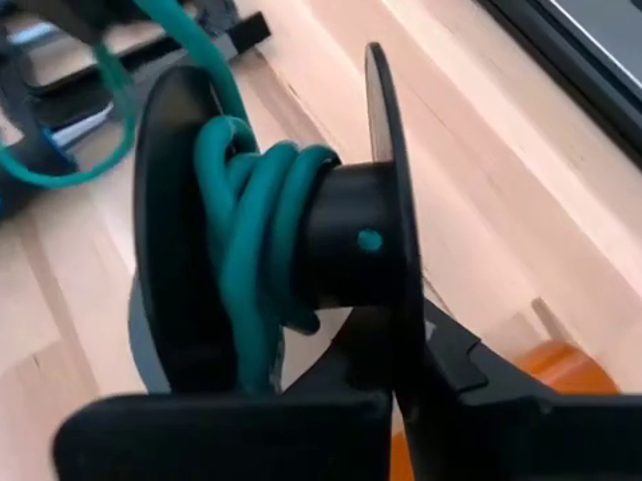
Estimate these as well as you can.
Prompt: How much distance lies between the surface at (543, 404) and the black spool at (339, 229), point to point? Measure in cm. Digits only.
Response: 6

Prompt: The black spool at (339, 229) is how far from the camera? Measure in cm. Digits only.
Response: 9

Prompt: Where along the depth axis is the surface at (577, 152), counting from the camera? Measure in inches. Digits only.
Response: 10

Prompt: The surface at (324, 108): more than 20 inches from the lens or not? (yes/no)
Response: no

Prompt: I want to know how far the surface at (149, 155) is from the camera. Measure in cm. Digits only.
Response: 8

